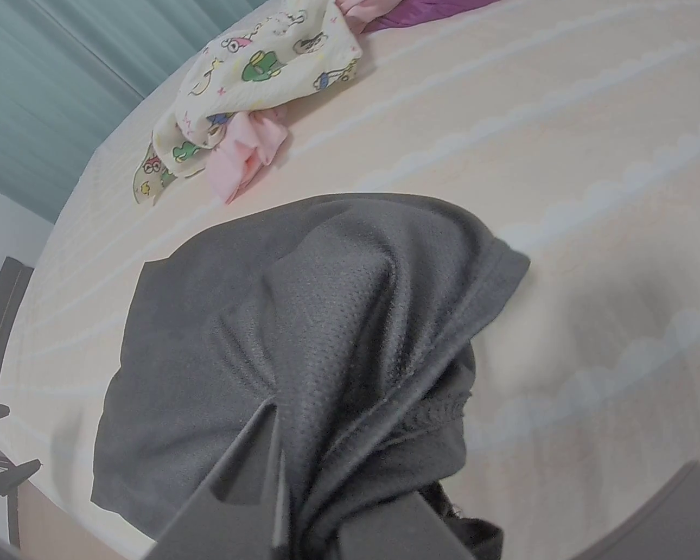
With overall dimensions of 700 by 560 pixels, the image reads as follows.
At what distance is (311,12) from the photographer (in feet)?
0.717

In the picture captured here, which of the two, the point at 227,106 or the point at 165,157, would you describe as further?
the point at 165,157

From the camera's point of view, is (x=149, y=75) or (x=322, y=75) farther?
(x=149, y=75)

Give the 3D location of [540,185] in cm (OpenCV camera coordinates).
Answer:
(10.7, -4.9, 13.8)

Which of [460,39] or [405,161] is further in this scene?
[460,39]

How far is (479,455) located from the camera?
0.349 feet

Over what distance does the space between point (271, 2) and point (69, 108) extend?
1417mm

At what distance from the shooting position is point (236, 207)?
0.771 ft

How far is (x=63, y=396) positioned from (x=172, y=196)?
32.6 centimetres

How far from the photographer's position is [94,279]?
32.6cm

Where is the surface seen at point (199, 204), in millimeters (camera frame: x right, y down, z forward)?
(-160, -80, 266)

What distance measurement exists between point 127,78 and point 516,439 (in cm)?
191.6

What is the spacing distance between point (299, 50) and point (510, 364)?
312mm

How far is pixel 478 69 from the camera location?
18.5 centimetres

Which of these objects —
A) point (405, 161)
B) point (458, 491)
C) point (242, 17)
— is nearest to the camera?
point (458, 491)

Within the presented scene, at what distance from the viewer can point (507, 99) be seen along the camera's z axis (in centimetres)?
16.5

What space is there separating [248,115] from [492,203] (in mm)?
213

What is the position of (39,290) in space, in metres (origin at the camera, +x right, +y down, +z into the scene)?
(-0.878, 0.057, 0.506)

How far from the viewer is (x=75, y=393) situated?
0.779ft

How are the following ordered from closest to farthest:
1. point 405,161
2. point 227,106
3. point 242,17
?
point 405,161 < point 227,106 < point 242,17

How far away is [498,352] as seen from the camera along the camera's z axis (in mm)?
120

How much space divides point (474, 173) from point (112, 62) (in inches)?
71.77

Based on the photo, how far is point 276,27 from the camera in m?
0.223
